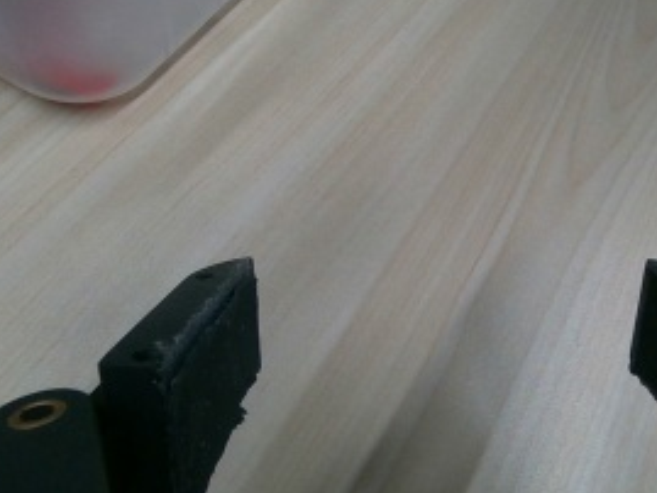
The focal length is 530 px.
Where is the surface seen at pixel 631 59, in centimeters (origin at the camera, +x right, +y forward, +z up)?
(11.6, 19.0, 7.2)

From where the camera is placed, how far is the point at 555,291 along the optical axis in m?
0.15

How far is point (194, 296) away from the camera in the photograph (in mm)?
81

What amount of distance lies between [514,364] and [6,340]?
12.7 centimetres

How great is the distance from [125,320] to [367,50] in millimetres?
116

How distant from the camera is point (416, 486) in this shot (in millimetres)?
125

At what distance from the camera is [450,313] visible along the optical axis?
0.472ft

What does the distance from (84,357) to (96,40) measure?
0.08m

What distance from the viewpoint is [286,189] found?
0.520ft

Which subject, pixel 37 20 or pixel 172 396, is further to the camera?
pixel 37 20

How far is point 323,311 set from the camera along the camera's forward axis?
5.63 inches

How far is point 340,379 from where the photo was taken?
13.5 cm

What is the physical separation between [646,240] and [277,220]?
0.12 m

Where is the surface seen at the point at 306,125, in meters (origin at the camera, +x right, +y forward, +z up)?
(-0.006, 0.168, 0.038)

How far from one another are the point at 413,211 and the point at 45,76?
10.4 centimetres

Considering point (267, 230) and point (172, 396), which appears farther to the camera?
point (267, 230)

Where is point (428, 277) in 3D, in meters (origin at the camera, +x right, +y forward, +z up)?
(0.029, 0.148, -0.009)

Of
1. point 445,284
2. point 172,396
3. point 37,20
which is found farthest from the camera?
point 445,284

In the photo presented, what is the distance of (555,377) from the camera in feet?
0.45

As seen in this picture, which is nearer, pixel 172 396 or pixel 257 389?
pixel 172 396

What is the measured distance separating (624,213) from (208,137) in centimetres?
13.2

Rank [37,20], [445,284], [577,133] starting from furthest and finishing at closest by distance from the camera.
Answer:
[577,133], [445,284], [37,20]

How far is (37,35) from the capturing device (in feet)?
0.43
